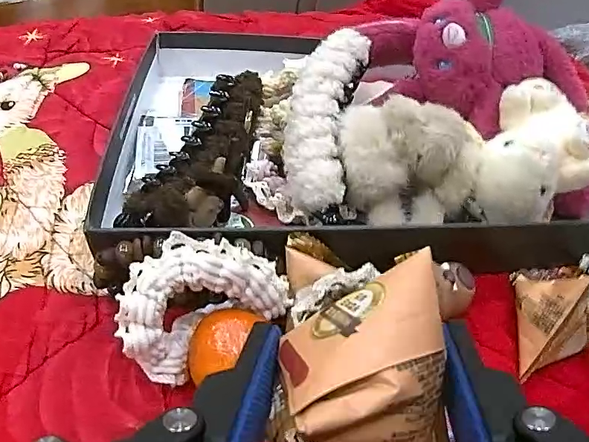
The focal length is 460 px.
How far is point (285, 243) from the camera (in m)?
0.193
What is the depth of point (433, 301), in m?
0.103
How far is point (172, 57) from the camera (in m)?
0.323
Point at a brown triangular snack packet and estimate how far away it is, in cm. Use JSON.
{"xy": [361, 365], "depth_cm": 8.6}
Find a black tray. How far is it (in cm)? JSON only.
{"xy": [485, 248], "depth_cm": 23.1}
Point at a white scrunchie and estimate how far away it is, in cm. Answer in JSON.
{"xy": [224, 268], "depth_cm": 16.2}
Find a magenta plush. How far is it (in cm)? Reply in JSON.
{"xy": [468, 46], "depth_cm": 27.5}
